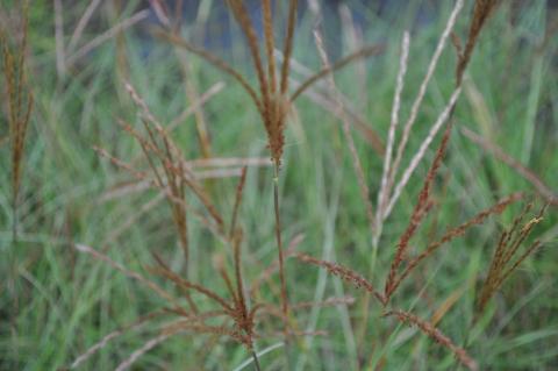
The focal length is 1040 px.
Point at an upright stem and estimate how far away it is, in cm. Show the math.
Location: (278, 240)
Edges: (276, 161), (285, 333)
Apparent size = √((285 - 276)² + (333 - 161)²) = 172 px
Real size ≈ 12.0 cm
Distance from the camera = focal length × real size / apparent size = 1040 × 12.0 / 172 = 72.6 cm
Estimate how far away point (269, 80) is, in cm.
64.4
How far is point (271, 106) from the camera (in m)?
0.635
